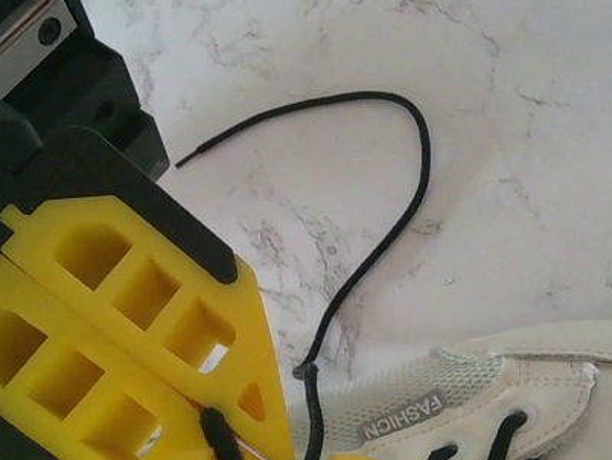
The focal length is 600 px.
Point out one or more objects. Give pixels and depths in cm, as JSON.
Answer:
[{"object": "sneaker", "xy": [574, 399], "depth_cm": 15.4}]

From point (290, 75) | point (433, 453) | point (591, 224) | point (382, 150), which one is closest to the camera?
point (433, 453)

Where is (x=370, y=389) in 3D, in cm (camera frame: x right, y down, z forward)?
(2.0, 4.9, 18.5)

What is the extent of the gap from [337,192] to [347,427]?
136 millimetres

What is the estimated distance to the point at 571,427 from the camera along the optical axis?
150 millimetres

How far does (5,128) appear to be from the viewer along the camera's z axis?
0.099m

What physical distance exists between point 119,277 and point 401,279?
0.168 meters

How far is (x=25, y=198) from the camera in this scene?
0.098 m

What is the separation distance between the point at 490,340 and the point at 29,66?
146 mm

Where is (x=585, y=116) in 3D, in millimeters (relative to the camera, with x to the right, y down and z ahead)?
(111, -45, 247)

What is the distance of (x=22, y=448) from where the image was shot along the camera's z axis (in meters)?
0.091

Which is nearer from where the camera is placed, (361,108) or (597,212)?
(597,212)

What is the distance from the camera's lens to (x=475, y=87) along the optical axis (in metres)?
0.280

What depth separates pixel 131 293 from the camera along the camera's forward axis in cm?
10.1

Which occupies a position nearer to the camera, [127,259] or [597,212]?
[127,259]

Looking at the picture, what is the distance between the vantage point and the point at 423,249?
0.253 metres

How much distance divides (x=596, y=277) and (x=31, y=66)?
192mm

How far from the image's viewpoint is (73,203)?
100mm
